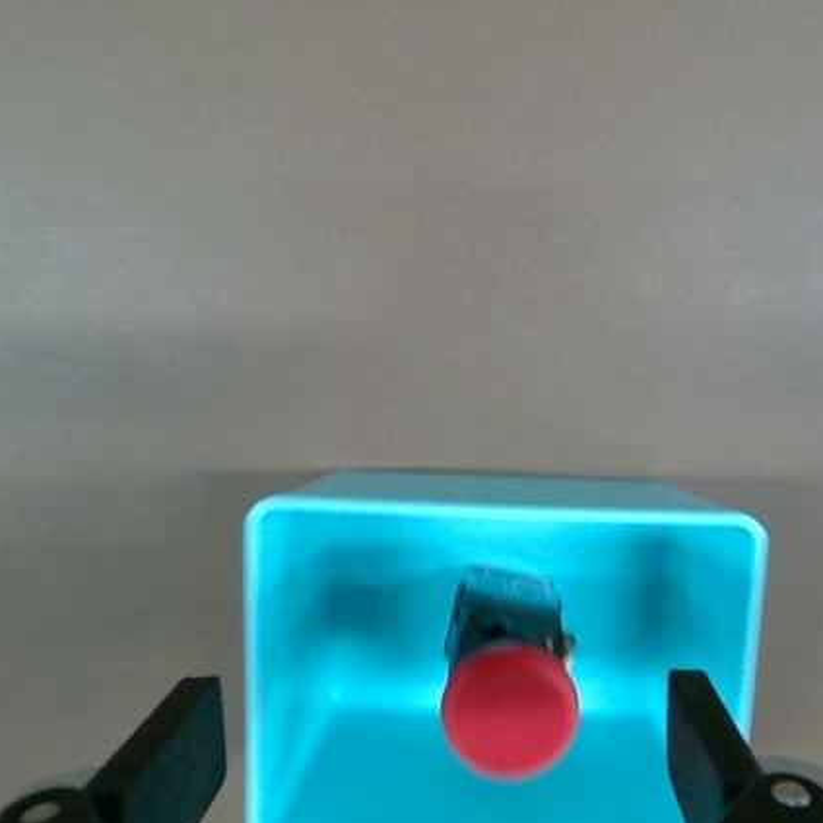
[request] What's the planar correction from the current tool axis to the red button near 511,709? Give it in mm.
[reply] You'd move 14mm right and 24mm down.
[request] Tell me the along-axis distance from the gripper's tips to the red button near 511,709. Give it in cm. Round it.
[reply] Roughly 4cm.
